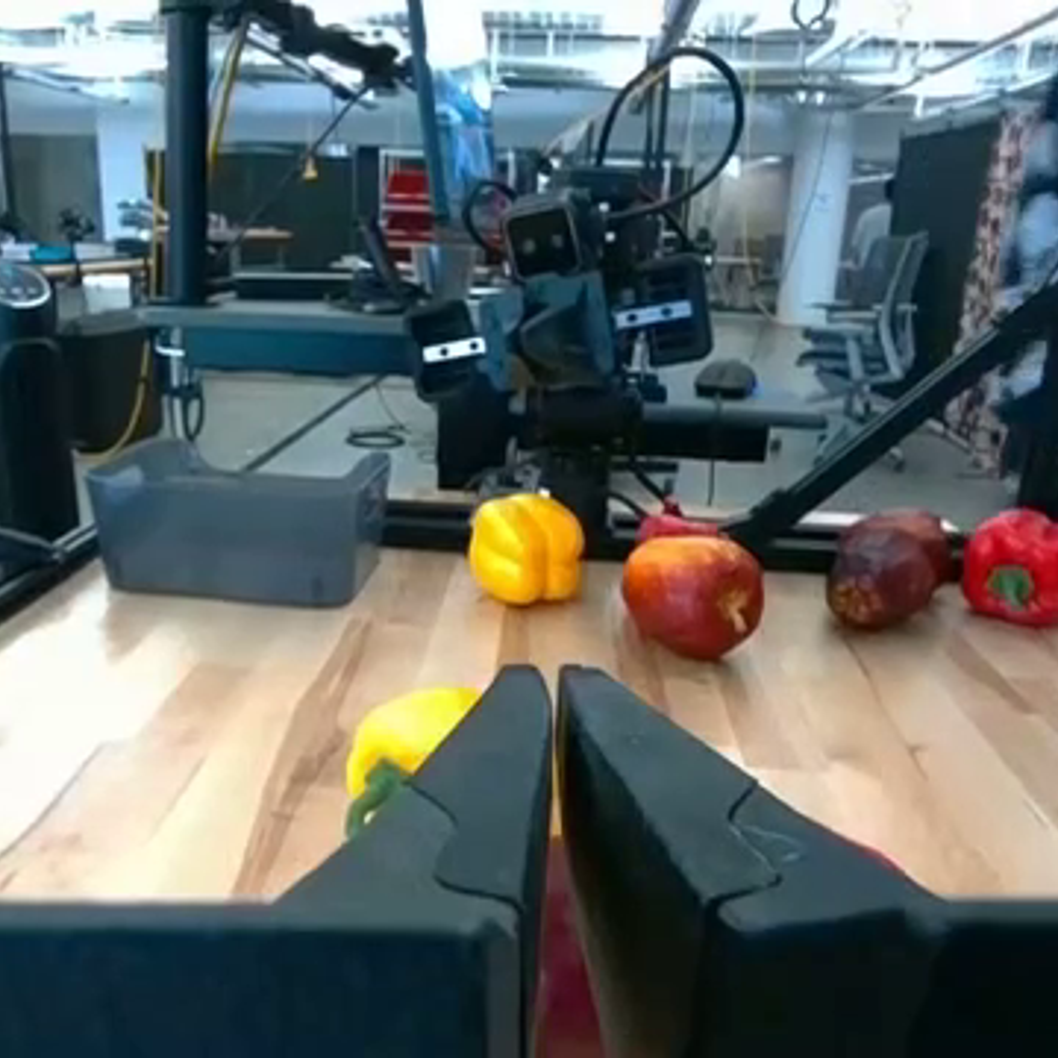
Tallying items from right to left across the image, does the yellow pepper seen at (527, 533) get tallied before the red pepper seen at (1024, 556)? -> no
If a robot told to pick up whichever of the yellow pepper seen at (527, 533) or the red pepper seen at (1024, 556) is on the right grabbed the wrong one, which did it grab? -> the yellow pepper
